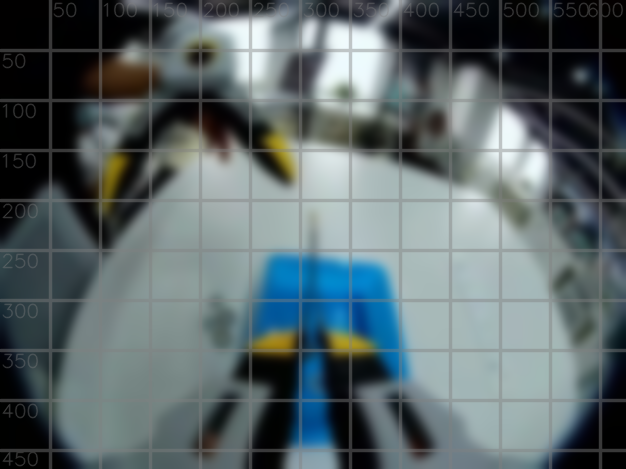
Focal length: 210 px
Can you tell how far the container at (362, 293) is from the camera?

Roughly 9.0 inches.

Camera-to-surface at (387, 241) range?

13.0 inches.

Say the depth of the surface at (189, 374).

It's 5.4 inches away.

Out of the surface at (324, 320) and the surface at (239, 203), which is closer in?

That would be the surface at (324, 320).

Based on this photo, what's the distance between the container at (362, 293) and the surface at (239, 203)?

Close to 9.6 inches.

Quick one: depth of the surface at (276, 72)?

It's 113.8 inches away.

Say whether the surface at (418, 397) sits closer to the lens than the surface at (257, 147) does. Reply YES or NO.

YES

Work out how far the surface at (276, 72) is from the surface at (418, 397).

Just about 170.8 inches.

